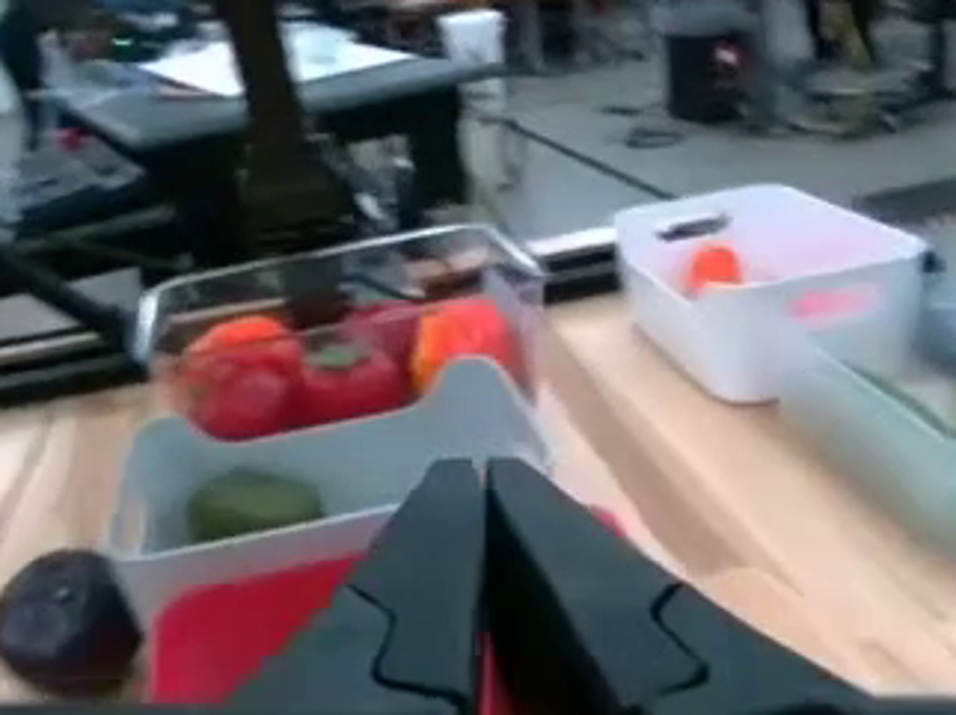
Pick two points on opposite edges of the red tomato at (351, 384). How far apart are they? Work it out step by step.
Real span ≈ 6.4 cm
Opposite edges: (304, 384), (408, 384)
Span in the image = 408 − 304 = 104 px
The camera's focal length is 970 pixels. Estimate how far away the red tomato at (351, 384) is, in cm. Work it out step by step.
Depth = focal length × real span / span in the image = 970 × 6.4 / 104 = 59.7 cm
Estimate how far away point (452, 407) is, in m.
0.529
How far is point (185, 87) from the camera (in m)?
1.702
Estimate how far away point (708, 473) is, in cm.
51.6
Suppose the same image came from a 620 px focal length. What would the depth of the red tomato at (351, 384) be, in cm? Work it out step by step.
Depth = focal length × real span / span in the image = 620 × 6.4 / 104 = 38.2 cm
